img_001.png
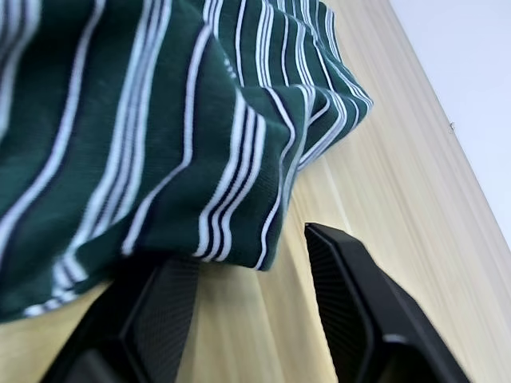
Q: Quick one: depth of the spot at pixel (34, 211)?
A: 6.5 centimeters
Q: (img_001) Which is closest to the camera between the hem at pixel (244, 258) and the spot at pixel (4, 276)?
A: the spot at pixel (4, 276)
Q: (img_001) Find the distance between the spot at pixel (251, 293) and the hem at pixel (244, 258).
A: 2.2 centimeters
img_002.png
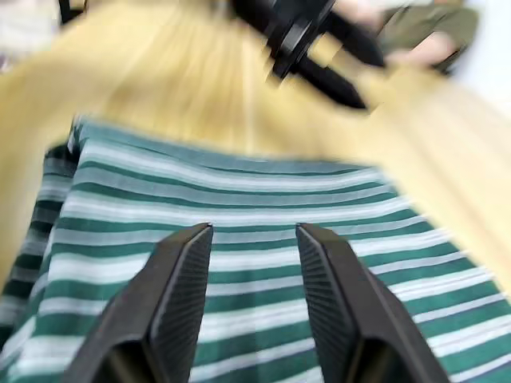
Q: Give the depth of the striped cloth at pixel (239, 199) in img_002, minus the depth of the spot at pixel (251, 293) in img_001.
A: 8.5 centimeters
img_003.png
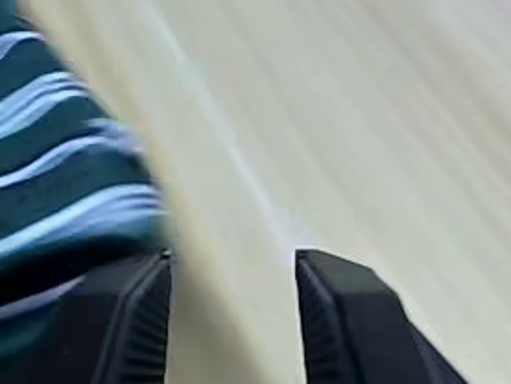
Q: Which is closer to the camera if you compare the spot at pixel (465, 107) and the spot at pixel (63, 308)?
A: the spot at pixel (63, 308)
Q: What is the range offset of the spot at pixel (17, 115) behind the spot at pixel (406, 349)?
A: 7.9 centimeters
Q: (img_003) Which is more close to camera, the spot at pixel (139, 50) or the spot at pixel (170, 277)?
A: the spot at pixel (170, 277)
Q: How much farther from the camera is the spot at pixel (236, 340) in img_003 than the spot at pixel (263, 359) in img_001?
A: 4.5 centimeters
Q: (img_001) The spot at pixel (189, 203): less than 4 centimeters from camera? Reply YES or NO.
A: NO
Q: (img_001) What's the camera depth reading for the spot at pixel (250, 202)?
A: 8.4 centimeters
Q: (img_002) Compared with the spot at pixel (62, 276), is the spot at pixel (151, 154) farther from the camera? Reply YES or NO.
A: YES
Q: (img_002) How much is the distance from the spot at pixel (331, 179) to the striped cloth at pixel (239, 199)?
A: 10.0 centimeters
